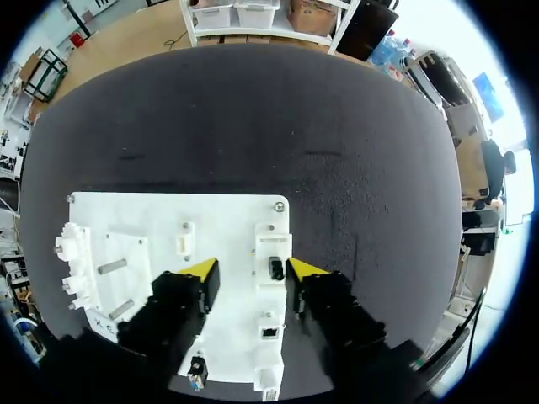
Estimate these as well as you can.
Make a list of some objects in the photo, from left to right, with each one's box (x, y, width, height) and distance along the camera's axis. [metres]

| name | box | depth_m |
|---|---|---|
| white plastic board | [69, 192, 222, 206] | 0.146 |
| black connector | [269, 257, 15, 24] | 0.116 |

